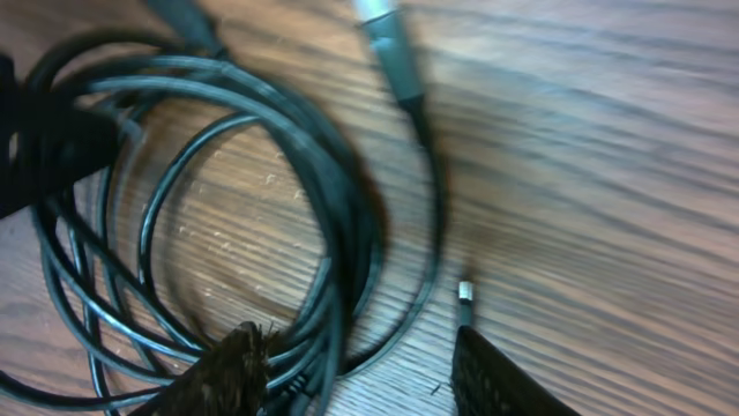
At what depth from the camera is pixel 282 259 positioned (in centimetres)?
14.7

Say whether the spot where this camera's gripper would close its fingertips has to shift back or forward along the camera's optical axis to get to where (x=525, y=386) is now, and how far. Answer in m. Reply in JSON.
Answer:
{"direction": "back", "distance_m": 0.031}

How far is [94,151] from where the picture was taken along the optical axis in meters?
0.111

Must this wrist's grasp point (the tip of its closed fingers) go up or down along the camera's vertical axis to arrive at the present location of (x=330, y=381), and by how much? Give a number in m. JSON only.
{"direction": "down", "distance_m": 0.030}

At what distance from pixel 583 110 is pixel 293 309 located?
0.406 feet

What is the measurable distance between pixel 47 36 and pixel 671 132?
238 mm

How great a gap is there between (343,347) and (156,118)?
0.118 metres

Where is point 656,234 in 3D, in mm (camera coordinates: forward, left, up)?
(113, -89, -8)

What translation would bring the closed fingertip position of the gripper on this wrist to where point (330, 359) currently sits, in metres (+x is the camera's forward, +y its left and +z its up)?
(0.041, 0.013, -0.021)

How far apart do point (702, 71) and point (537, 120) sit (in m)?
0.044

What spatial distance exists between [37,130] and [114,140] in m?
0.022

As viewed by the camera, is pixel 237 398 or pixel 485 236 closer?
pixel 237 398

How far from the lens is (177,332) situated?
0.157m

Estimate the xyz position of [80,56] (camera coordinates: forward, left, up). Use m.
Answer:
(0.153, 0.118, 0.062)

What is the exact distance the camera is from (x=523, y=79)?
11.6 centimetres

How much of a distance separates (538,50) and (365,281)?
0.094 m

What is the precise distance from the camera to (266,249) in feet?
0.487

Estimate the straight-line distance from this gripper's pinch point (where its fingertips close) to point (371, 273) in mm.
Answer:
42

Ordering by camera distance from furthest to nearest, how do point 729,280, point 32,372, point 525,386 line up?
1. point 32,372
2. point 729,280
3. point 525,386

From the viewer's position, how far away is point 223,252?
154mm

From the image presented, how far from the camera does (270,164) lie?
142 mm

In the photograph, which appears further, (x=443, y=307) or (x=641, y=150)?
(x=443, y=307)

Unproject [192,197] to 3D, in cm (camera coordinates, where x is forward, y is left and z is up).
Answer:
(15.4, 7.2, 0.4)

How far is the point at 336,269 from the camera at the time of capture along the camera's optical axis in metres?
0.130

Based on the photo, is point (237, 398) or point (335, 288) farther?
point (335, 288)

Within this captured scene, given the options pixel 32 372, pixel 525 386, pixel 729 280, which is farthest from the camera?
pixel 32 372

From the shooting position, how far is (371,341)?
5.63 inches
